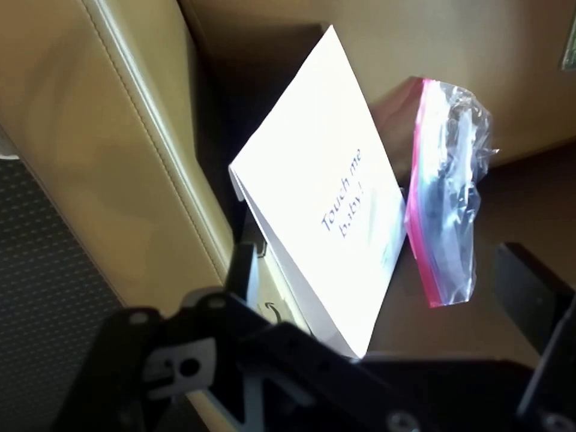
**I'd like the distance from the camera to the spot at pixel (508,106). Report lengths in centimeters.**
approximately 55.0 cm

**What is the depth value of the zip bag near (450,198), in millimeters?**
approximately 542 mm

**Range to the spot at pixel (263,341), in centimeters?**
approximately 9.2 cm

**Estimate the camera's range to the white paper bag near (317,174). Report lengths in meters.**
approximately 0.431 m

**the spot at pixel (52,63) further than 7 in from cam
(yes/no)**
yes

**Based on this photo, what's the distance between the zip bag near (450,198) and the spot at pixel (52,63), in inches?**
approximately 17.6 in

